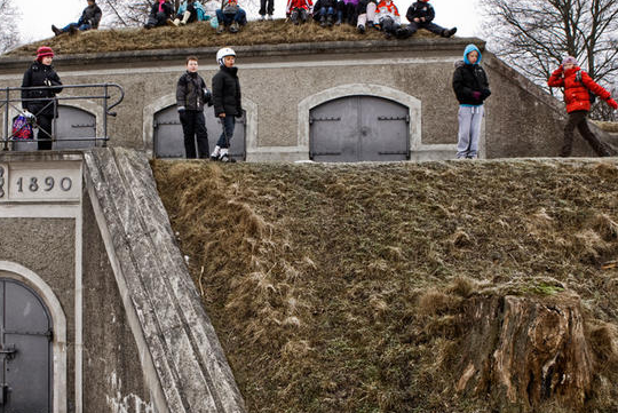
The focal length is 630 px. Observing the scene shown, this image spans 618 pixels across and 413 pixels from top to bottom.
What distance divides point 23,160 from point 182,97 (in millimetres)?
2532

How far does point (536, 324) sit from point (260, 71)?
9.97 metres

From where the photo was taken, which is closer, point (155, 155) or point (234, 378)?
point (234, 378)

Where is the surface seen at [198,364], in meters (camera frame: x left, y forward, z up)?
(0.97, 5.51, -1.38)

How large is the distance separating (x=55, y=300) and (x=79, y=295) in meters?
0.44

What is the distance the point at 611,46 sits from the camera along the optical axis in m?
27.5

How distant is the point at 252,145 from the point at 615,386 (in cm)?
955

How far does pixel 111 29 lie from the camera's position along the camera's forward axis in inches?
617

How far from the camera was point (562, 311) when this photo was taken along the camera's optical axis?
4.93m

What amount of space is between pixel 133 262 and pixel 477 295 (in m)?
3.46

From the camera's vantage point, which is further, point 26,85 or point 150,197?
point 26,85

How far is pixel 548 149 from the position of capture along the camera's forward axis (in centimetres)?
1300

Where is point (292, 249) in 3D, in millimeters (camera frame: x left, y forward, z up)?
(188, 6923, -474)

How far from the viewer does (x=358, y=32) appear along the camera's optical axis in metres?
14.0

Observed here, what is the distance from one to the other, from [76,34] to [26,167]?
8065 mm

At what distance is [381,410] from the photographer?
4916 mm

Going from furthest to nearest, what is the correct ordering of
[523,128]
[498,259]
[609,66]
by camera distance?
[609,66] → [523,128] → [498,259]

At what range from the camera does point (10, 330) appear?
28.8 ft

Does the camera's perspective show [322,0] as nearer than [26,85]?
No

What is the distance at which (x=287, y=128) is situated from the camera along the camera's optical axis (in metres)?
13.5

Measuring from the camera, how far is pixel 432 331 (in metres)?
5.54

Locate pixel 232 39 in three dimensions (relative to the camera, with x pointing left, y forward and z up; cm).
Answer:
(171, 1402, 374)

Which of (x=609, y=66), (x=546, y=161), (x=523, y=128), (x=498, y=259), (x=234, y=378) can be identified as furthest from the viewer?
(x=609, y=66)
